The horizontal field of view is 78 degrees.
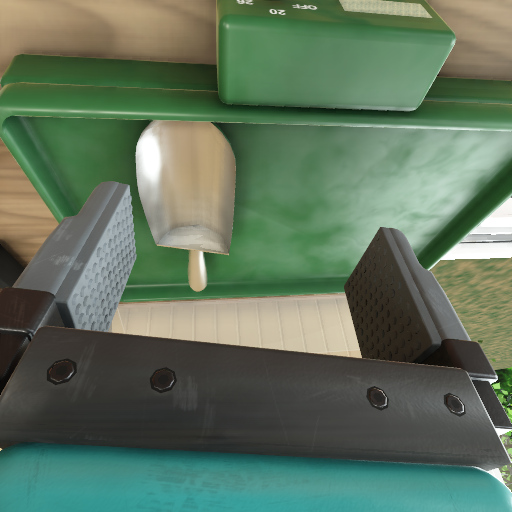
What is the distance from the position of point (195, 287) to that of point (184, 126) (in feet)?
0.63

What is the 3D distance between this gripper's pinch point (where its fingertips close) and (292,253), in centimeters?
26.8

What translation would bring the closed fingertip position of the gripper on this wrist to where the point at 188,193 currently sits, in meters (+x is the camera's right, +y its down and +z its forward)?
(-0.059, -0.051, 0.154)

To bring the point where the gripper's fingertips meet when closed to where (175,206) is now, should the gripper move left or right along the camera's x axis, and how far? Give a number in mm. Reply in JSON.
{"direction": "left", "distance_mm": 73}

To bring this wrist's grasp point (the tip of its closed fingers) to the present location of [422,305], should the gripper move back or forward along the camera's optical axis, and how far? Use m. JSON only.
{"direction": "back", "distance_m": 0.034}

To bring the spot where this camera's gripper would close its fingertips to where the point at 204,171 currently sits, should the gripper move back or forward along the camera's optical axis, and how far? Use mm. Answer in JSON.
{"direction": "forward", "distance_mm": 129}

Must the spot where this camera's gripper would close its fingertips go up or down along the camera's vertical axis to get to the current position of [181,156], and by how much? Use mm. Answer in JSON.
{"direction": "up", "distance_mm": 73}

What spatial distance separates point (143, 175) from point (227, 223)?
8.3 cm

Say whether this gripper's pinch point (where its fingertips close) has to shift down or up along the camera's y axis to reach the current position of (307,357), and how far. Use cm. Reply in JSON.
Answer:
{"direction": "down", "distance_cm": 2.8}

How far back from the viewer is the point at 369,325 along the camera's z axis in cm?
12.2

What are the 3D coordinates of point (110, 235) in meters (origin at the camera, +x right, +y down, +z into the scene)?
(-0.044, -0.006, 0.097)

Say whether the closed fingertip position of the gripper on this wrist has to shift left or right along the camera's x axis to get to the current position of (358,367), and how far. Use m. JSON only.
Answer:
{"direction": "right", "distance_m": 0.024}

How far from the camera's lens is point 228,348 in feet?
0.22

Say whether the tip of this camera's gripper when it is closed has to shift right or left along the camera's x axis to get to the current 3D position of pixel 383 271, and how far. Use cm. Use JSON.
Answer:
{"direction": "right", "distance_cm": 4.9}

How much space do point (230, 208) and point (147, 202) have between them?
0.07 meters

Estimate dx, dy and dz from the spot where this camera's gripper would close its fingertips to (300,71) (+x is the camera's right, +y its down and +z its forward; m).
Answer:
(0.028, -0.105, 0.059)

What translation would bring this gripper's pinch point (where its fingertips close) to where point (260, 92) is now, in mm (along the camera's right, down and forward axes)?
(4, -97, 67)

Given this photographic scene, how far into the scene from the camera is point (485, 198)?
32.4 centimetres

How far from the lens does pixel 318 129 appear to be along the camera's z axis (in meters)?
0.24

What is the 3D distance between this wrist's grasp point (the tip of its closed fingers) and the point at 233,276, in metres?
0.30
